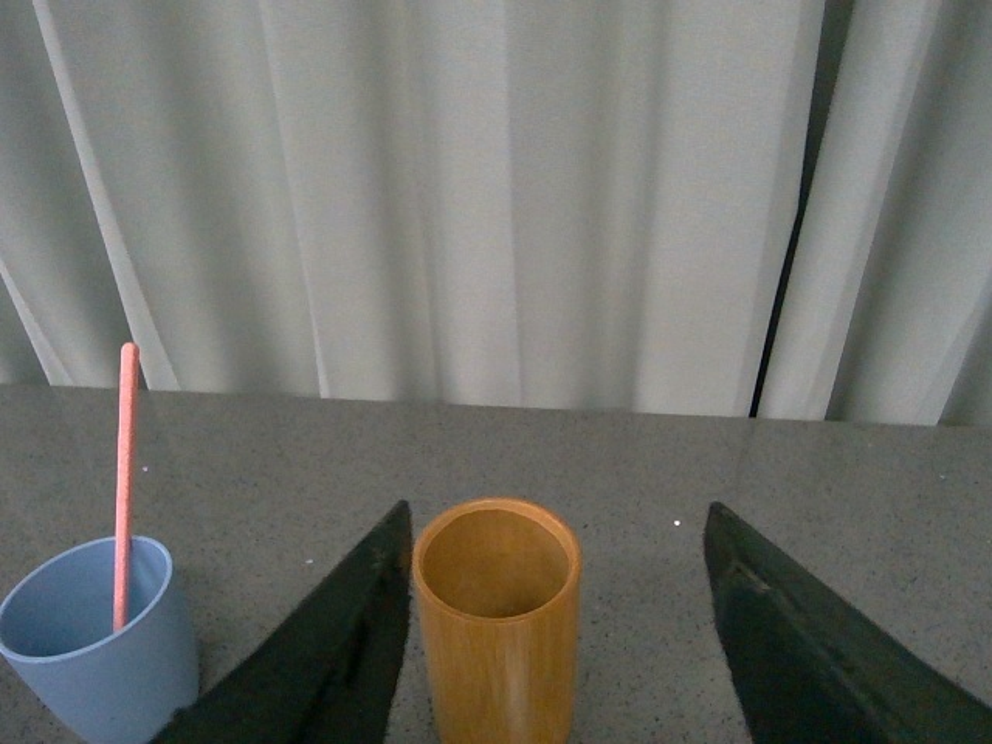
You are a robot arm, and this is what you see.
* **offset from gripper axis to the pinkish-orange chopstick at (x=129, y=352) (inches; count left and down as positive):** 8.1, 3.3
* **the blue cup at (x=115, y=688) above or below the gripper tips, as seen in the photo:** below
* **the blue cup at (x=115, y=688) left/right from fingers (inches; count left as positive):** 7.7
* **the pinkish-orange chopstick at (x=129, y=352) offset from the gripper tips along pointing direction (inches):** 8.5
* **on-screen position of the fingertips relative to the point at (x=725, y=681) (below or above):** above
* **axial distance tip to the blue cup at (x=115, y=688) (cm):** 10.7
